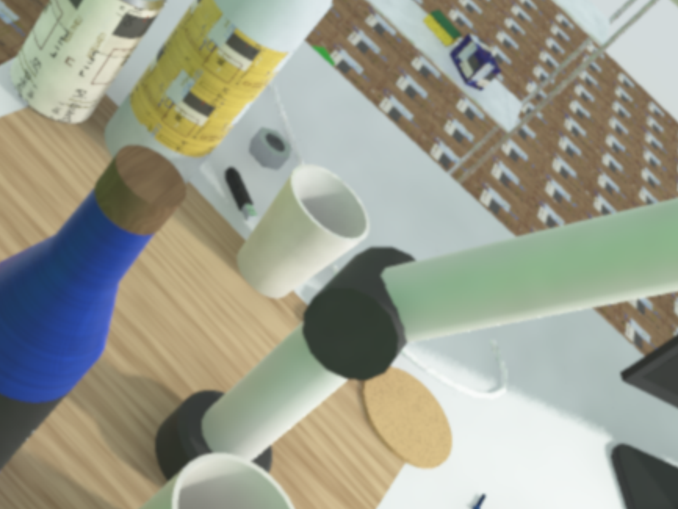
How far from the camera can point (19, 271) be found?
38.5cm

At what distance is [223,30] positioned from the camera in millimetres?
656

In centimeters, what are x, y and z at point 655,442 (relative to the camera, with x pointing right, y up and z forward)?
(32.3, -19.3, 100.7)

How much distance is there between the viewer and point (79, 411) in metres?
0.57

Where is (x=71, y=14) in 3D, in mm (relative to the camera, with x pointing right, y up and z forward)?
(-181, 161, 658)

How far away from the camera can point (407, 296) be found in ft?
1.57

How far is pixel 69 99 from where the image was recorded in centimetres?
69.8

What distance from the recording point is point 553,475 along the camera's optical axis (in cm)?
84.9

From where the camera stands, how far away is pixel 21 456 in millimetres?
522

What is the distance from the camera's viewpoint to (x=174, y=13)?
923 millimetres

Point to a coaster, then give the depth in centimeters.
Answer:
[407, 418], 75.8 centimeters

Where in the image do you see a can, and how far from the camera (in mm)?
[88,30], 660 mm

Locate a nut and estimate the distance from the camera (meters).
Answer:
(270,149), 0.848 meters
